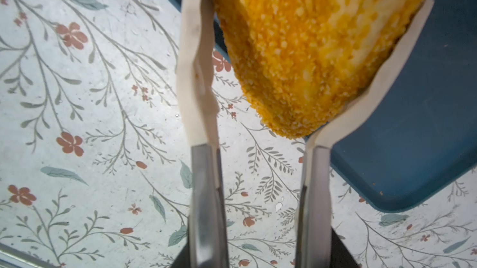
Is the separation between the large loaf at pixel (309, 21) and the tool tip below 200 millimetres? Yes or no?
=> yes
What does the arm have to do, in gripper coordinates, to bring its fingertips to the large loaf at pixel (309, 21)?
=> right 16 millimetres, up 80 millimetres, forward 15 millimetres
